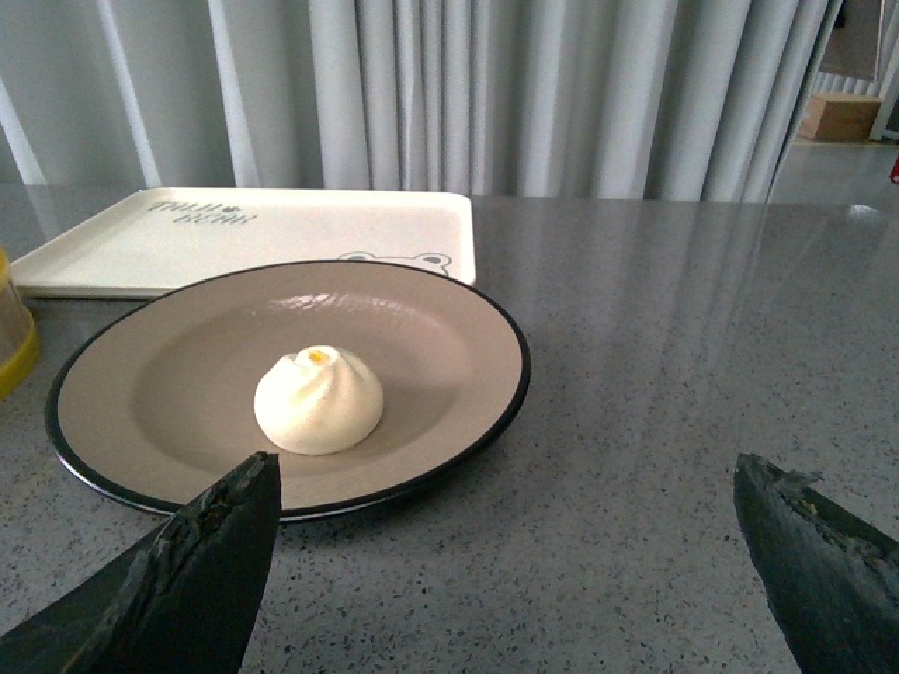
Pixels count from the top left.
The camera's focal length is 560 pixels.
> If the gripper were to line up with the plate at column 151, row 420, would it shift left or right? Tell me briefly.
It's left for the plate at column 151, row 420.
> Robot, how far forward along the approach axis is the plate at column 151, row 420 from your fingertips? No need to be exact. Tell me briefly.
13 cm from the fingertips.
